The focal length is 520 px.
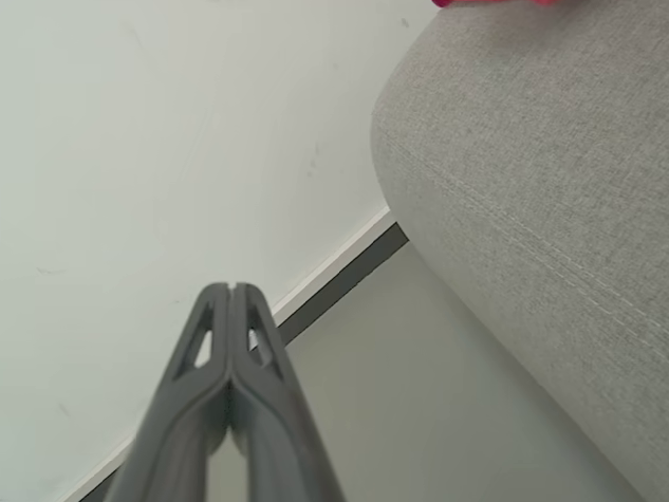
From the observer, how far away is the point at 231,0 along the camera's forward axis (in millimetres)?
583

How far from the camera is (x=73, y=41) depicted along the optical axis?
545mm

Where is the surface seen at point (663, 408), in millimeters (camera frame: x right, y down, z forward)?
(123, 60, 215)

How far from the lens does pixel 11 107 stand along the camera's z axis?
55.2 centimetres

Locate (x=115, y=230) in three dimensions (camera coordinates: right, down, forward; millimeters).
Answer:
(-299, -29, 667)

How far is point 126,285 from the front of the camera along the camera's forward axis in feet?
2.34

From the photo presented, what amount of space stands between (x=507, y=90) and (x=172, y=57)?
42.3cm

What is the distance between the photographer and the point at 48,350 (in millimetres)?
722

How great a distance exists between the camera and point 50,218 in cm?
63.0

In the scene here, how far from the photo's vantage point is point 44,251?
0.65m

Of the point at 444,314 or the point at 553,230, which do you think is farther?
the point at 444,314

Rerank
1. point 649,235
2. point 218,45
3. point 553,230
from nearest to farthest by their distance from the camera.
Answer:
point 649,235
point 553,230
point 218,45

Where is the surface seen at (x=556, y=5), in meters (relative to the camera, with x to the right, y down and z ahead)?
(0.120, -0.134, 0.308)

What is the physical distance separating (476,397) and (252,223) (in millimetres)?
363

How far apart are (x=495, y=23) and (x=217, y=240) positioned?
481 mm

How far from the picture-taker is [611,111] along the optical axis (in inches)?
9.97

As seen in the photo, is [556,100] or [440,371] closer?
[556,100]

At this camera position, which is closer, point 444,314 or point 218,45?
point 218,45

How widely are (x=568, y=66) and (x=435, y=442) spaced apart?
447mm

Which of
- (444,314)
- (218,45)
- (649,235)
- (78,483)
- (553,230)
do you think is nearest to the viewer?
(649,235)

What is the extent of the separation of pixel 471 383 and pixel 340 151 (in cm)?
33.8

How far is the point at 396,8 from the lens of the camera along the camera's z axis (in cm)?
65.1

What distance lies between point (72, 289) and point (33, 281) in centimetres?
5.4
